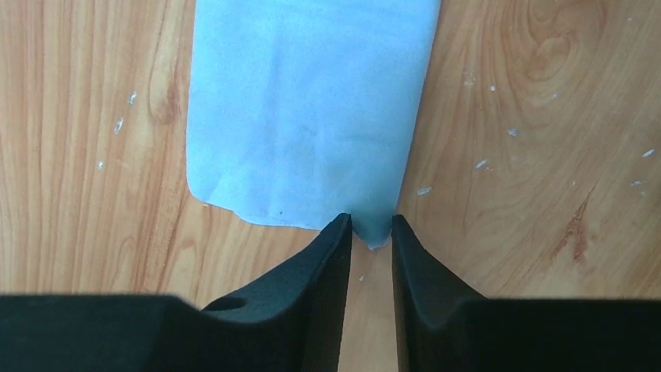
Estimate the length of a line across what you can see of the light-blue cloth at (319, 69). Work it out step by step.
Real size ~ 7.1 cm
Endpoints: (194, 45), (420, 89)
Size in pixels = sqrt((420 - 194)**2 + (89 - 45)**2) = 230 px
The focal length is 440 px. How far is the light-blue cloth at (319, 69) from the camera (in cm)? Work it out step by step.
Depth = focal length * real size / size in pixels = 440 * 7.1 / 230 = 13.6 cm
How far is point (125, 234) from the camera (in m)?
0.157
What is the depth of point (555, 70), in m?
0.133
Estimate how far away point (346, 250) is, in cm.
13.9
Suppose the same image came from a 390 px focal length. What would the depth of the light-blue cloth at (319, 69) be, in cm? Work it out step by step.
Depth = focal length * real size / size in pixels = 390 * 7.1 / 230 = 12.0 cm
